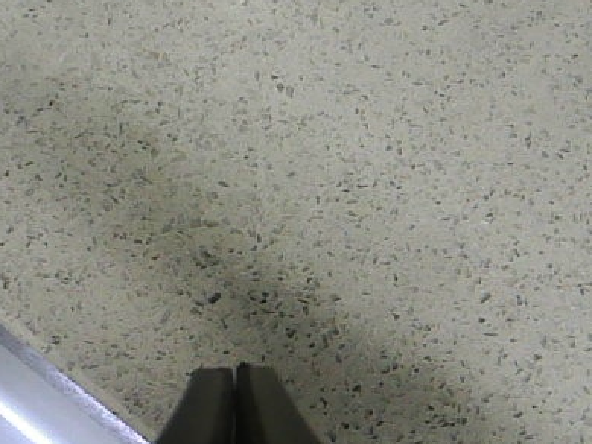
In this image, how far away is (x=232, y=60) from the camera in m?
0.264

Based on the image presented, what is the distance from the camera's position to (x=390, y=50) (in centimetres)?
27.7

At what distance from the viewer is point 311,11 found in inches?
11.00

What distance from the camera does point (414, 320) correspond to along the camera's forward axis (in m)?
0.232

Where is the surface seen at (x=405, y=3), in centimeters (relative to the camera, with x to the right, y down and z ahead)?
(4.0, -8.1, 28.8)

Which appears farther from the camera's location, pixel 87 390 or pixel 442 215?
pixel 442 215

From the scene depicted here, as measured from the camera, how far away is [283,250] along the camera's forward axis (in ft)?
0.773

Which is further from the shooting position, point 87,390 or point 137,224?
point 137,224

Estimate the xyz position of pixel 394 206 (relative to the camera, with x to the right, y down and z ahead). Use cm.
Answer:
(3.2, -0.5, 24.9)

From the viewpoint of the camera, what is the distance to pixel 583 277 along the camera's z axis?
247 millimetres

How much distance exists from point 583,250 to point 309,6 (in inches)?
5.02

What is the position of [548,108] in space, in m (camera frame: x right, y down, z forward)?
(0.089, -0.040, 0.276)

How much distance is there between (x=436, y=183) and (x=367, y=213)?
0.089ft

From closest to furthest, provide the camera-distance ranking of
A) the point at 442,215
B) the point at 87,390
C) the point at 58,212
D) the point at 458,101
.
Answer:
the point at 87,390
the point at 58,212
the point at 442,215
the point at 458,101

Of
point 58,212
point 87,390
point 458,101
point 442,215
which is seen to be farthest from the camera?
point 458,101

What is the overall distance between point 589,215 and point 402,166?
6.3 cm

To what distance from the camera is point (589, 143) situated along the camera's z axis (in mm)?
272

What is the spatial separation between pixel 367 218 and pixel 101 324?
91mm

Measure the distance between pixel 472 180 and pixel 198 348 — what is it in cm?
10.9

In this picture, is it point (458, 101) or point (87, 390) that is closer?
point (87, 390)

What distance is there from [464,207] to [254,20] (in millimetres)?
100

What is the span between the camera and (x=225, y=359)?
0.217 metres

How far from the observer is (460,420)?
22.0 cm
